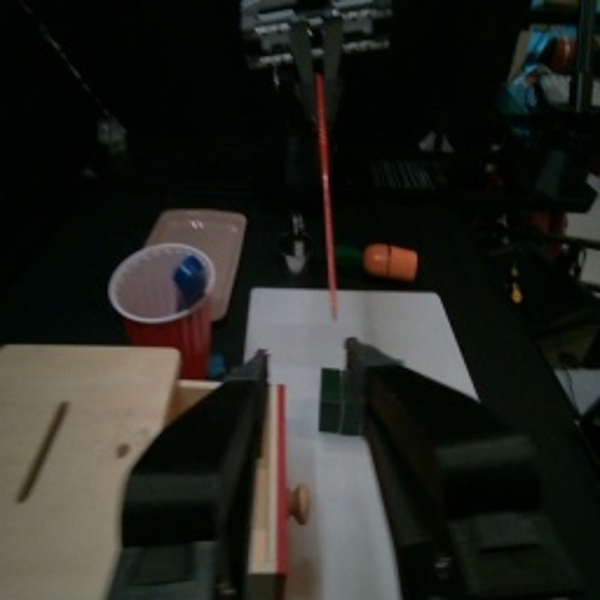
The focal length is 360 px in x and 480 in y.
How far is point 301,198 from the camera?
658mm
